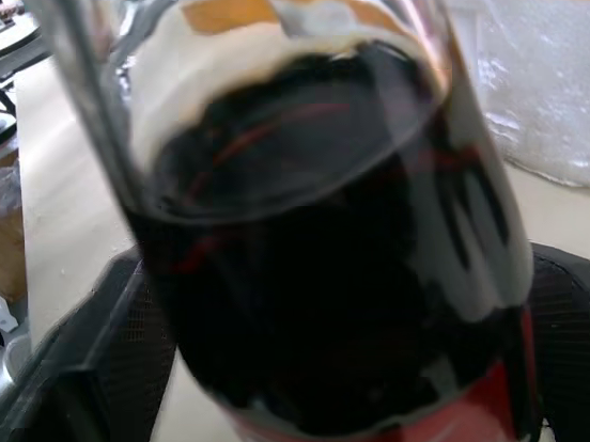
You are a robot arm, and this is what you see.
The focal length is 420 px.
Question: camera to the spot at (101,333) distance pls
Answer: 59 mm

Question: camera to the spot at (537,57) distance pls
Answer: 159 mm

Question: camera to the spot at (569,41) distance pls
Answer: 147 mm

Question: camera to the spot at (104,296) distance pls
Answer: 66 mm

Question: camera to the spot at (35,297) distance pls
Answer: 234 mm

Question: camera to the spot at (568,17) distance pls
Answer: 141 mm

